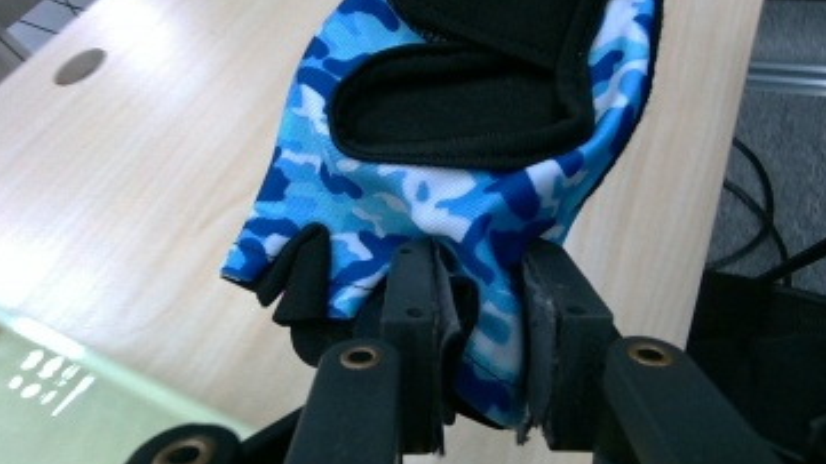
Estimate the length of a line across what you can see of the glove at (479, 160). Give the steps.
True size ≈ 6.1 cm
Edges: (292, 89), (583, 200)
Size in pixels = sqrt((583 - 292)^2 + (200 - 89)^2) = 311 px
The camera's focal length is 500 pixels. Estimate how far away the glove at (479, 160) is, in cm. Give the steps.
Depth = focal length * true size / size in pixels = 500 * 6.1 / 311 = 9.8 cm
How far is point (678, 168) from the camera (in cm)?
24.4
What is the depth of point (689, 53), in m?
0.281
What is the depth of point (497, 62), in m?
0.095
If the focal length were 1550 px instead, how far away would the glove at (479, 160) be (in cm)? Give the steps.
Depth = focal length * true size / size in pixels = 1550 * 6.1 / 311 = 30.4 cm
